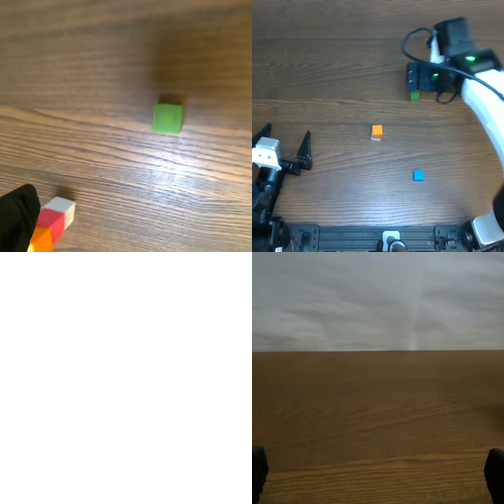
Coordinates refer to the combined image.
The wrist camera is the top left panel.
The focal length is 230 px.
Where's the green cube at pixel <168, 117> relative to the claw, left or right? right
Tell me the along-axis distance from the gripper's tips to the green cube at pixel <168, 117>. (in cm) 12.6 centimetres
